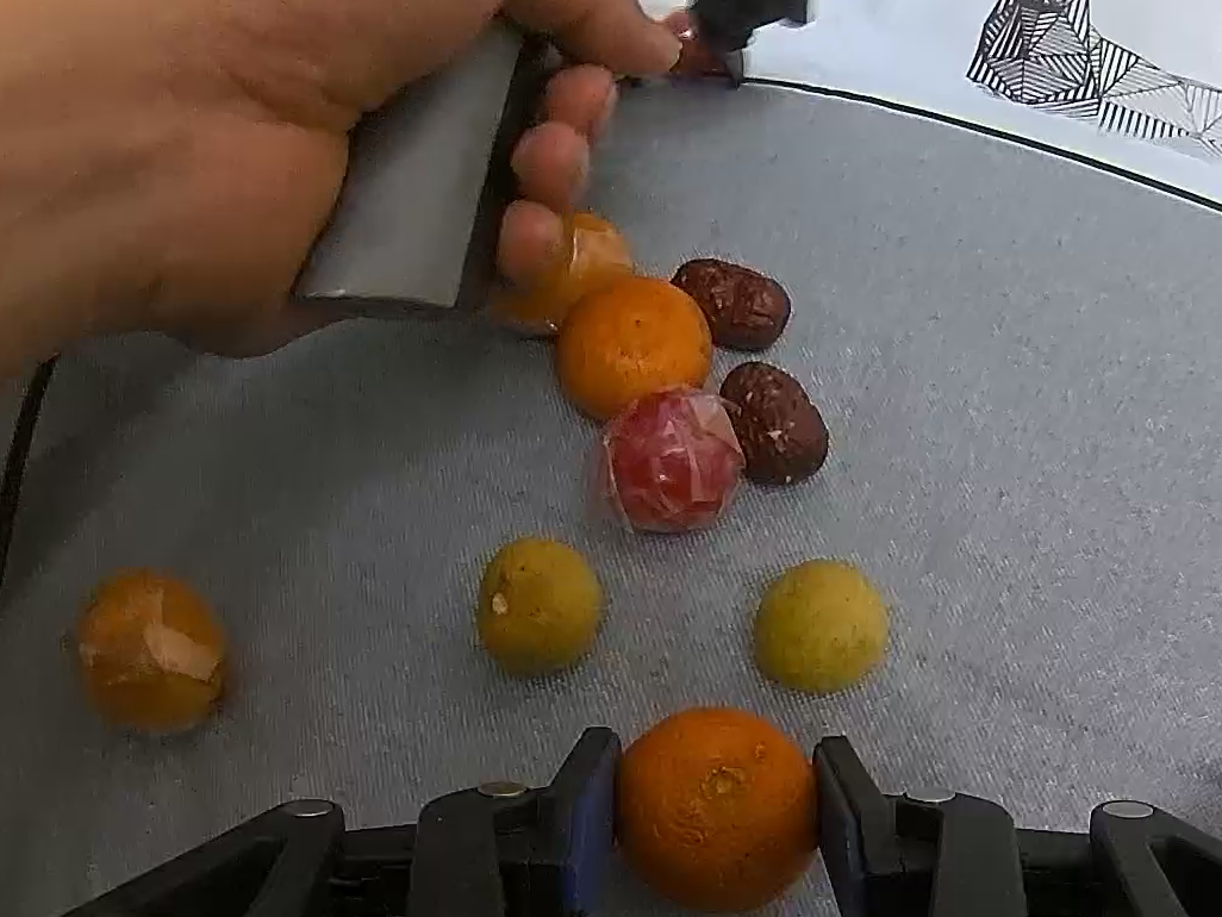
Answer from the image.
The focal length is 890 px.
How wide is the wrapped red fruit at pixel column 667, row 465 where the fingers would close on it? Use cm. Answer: 3.0
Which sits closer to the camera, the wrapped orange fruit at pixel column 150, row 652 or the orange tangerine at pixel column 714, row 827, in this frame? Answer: orange tangerine
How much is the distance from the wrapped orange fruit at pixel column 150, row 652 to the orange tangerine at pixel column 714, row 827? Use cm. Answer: 13.3
